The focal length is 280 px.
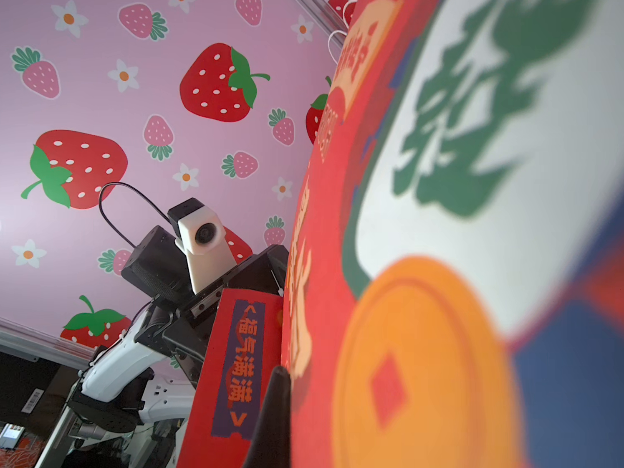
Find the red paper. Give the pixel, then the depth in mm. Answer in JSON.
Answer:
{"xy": [458, 238], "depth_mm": 45}

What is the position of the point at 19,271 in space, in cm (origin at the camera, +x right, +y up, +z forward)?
(-67.9, -8.2, 59.6)

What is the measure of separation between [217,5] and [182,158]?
0.35 meters

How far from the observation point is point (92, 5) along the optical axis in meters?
0.54

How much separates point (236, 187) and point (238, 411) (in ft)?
2.26

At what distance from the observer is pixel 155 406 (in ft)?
1.54

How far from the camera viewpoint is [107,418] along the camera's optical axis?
43.4 cm

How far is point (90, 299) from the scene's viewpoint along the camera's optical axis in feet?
2.19

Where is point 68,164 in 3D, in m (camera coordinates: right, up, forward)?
(-0.554, 0.147, 0.587)

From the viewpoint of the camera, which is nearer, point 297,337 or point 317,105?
point 297,337

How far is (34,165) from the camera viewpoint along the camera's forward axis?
564 millimetres

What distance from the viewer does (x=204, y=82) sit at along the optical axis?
2.158 feet

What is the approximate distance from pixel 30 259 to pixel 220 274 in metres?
0.65

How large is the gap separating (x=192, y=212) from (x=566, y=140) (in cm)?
24.3

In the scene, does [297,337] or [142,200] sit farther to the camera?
[142,200]

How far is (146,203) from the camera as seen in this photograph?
0.67 metres

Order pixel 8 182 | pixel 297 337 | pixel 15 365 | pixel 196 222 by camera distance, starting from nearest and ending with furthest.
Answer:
pixel 297 337 → pixel 196 222 → pixel 8 182 → pixel 15 365

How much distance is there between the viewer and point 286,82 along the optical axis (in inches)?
28.95
